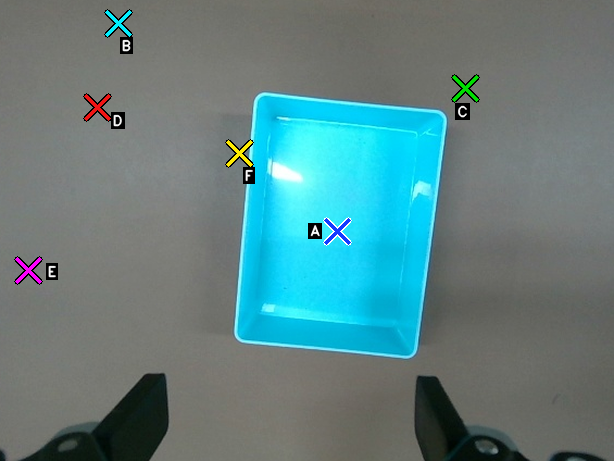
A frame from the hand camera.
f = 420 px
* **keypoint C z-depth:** 0.62 m.
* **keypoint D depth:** 0.63 m.
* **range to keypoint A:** 0.64 m.
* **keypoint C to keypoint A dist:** 0.28 m.
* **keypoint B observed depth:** 0.62 m.
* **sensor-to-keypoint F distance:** 0.63 m.
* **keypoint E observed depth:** 0.65 m.
